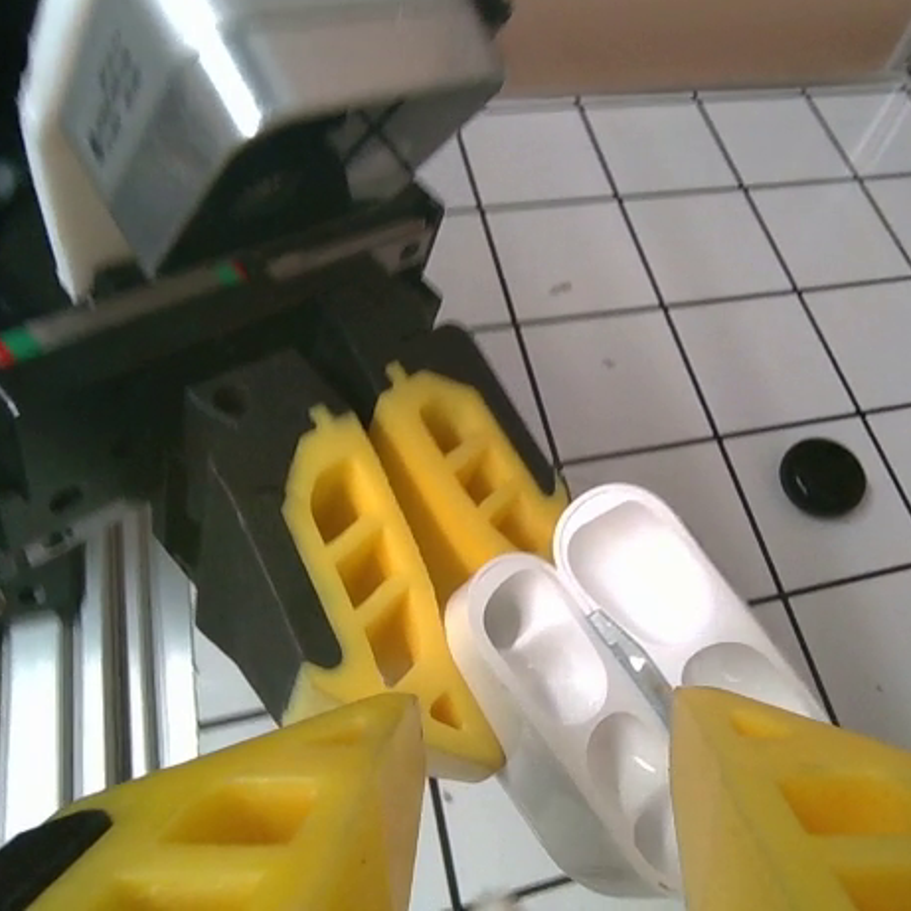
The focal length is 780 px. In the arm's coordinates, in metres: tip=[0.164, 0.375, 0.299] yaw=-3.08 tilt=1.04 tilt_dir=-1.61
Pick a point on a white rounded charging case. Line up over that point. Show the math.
White rounded charging case: pixel (581, 734)
Going straight down, the gripper lands at: (511, 784)
Offset right in the picture ≈ 0.010 m
Offset up in the picture ≈ 0.005 m
Picture right, in the arm's axes = (cos(yaw), sin(yaw)) = (cos(-3.08), sin(-3.08)) = (-0.998, -0.062)
Picture up, in the arm's axes = (-sin(yaw), cos(yaw)) = (0.062, -0.998)
Move = offset right · picture right + offset up · picture up = 0.010 · (-0.998, -0.062) + 0.005 · (0.062, -0.998) = (-0.010, -0.006) m
New position = tip + move = (0.164, 0.375) + (-0.010, -0.006) = (0.154, 0.369) m
Length of the move = √((-0.010)² + (-0.006)²) = 0.012 m
Lined up before the move (within 0.02 m)? 0.012 < 0.02, so yes
